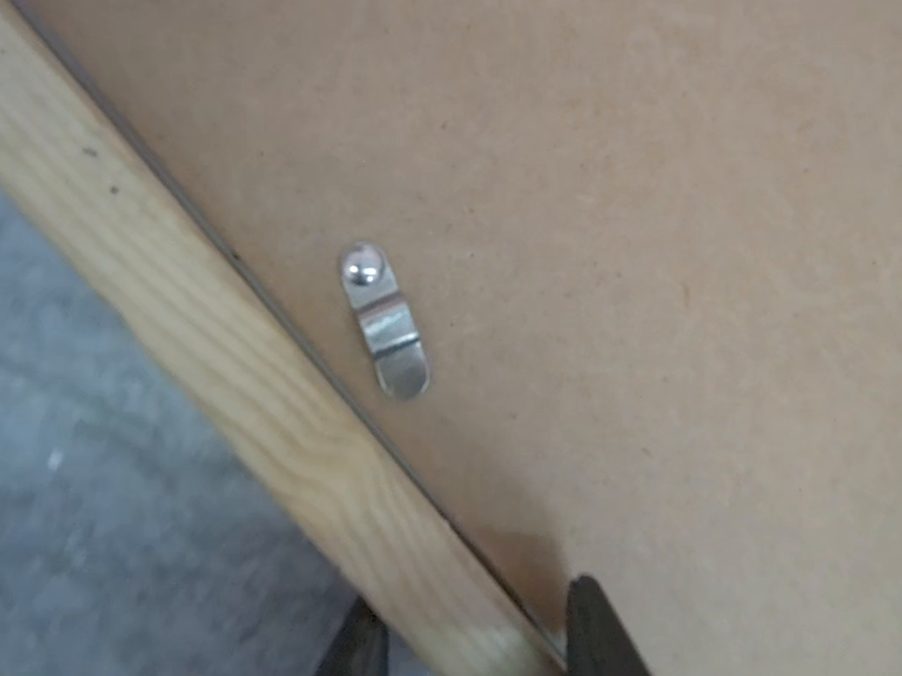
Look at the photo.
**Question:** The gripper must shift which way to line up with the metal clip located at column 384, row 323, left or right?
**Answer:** For the metal clip located at column 384, row 323, it's left.

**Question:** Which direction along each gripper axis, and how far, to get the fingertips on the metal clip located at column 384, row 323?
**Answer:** Move the gripper 0.5 inches left, 1.6 inches up and 0.8 inches forward.

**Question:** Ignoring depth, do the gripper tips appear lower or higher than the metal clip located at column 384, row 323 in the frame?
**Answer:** The gripper tips are lower in the frame.

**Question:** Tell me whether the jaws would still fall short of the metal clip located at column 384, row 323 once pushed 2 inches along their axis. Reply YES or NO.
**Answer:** NO.

